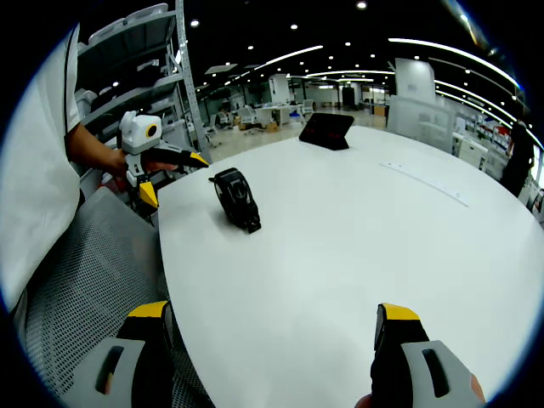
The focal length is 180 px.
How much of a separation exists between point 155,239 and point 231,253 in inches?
7.98

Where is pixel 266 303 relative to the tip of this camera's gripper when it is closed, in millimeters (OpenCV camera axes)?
(-12, 36, 57)

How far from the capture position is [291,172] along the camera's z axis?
0.43 metres

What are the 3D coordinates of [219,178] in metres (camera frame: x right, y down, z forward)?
(-0.088, -0.060, 0.279)

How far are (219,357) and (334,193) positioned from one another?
12.72 inches

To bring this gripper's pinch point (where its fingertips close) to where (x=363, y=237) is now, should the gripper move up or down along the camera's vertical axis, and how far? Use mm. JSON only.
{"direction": "up", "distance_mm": 30}

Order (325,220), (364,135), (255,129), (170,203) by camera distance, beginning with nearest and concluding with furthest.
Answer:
(325,220)
(170,203)
(364,135)
(255,129)

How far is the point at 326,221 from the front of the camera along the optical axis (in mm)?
276

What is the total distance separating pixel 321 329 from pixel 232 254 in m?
0.16

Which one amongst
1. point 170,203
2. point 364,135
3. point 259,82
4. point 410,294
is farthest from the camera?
point 259,82

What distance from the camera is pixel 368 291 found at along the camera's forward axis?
6.79 inches

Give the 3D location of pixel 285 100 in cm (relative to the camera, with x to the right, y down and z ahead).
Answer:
(36.2, -370.9, 495.7)

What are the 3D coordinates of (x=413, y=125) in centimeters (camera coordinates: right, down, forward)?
(86.6, -56.1, 76.0)

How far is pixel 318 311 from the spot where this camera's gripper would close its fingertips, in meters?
0.07

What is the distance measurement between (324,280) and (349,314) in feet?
0.17

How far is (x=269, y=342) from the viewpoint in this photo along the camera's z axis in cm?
14.6

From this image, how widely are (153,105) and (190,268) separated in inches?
89.58

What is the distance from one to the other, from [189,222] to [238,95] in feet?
20.14

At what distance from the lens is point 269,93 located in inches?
198.54

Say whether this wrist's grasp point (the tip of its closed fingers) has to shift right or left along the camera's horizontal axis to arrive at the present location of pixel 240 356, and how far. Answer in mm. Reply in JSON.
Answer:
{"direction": "left", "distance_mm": 37}

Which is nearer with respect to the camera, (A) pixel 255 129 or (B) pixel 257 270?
(B) pixel 257 270

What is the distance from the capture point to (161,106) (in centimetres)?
155.7

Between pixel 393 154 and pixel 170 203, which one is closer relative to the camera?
pixel 170 203

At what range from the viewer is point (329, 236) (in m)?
0.25

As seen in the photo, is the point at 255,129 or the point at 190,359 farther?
the point at 255,129

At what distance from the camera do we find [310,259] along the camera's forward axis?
22.3 centimetres

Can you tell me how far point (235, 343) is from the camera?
147mm
